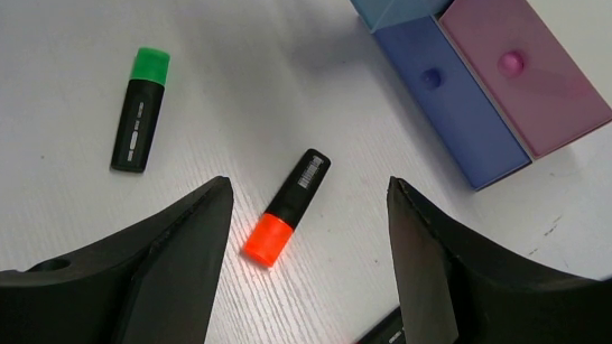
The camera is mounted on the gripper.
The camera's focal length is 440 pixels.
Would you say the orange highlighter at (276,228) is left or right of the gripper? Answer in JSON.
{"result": "left"}
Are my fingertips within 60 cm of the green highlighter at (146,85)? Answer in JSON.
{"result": true}
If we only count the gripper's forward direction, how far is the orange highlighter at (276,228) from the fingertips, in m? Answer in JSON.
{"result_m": 0.076}
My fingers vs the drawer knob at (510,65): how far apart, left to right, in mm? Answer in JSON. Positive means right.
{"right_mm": 149}
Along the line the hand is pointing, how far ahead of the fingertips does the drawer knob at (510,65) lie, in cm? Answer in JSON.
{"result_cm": 18.2}
